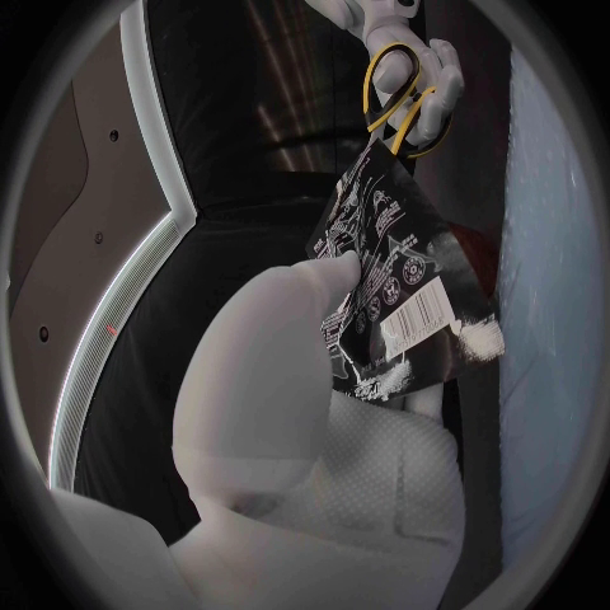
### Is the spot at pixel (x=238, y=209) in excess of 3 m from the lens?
No

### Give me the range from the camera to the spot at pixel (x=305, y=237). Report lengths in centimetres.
Approx. 94.1 cm

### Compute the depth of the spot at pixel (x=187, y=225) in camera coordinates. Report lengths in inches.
Approx. 44.2 in

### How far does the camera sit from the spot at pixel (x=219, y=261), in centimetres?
Approx. 94.2 cm

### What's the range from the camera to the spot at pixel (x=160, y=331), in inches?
Approx. 28.8 in

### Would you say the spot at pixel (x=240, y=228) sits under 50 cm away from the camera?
No

